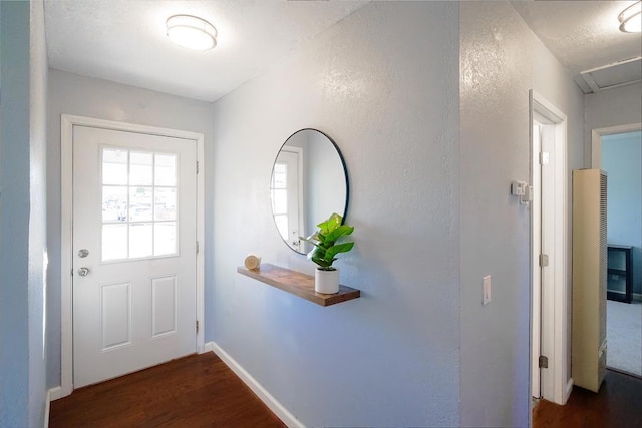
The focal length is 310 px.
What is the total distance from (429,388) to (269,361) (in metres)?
1.27

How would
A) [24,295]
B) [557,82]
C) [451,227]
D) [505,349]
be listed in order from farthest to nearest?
[557,82]
[505,349]
[451,227]
[24,295]

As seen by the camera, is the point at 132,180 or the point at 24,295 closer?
the point at 24,295

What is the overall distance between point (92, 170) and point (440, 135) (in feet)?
8.12

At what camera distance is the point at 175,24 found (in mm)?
1568

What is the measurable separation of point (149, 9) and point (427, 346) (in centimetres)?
201

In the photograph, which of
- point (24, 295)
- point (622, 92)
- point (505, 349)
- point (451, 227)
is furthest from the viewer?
point (622, 92)

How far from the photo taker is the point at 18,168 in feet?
2.64

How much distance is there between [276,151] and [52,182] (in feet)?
5.31

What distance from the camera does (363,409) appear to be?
1478 millimetres

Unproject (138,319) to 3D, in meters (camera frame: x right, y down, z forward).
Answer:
(-1.51, 0.87, 2.55)

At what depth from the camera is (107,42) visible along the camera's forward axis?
183 cm

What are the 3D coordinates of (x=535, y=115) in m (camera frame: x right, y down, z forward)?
(1.34, -0.62, 1.93)

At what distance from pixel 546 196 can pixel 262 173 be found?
6.62 feet

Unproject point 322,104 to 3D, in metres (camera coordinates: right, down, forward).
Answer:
(0.01, -0.61, 1.72)

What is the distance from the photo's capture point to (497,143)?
4.53 feet

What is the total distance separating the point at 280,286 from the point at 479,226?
3.30ft

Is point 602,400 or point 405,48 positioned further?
point 602,400

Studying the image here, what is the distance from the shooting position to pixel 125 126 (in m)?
2.45

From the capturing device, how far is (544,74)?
5.93 ft

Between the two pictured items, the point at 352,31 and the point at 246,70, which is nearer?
the point at 352,31

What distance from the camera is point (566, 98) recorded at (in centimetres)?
215

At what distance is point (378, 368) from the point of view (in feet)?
4.62
